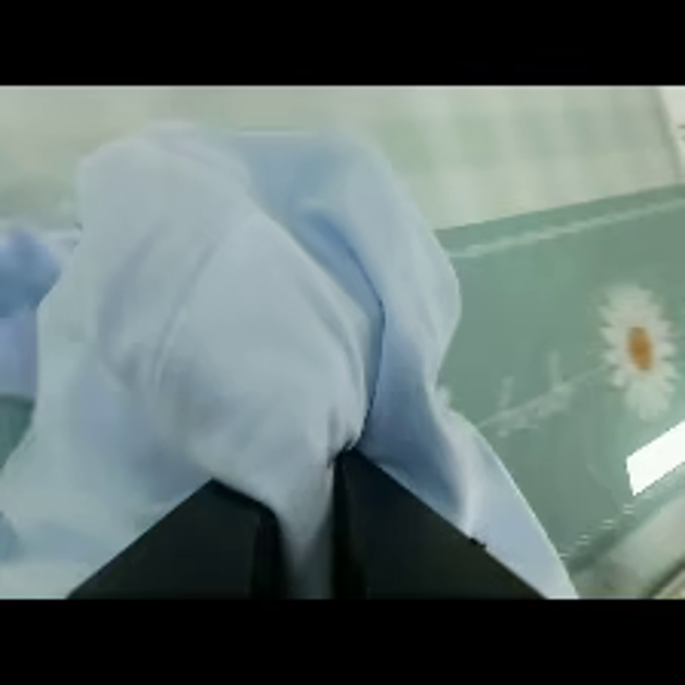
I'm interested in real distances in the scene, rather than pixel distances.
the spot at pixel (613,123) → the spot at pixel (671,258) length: 14.0 cm
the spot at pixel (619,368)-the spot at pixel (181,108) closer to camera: the spot at pixel (181,108)
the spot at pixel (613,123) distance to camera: 67.4 cm
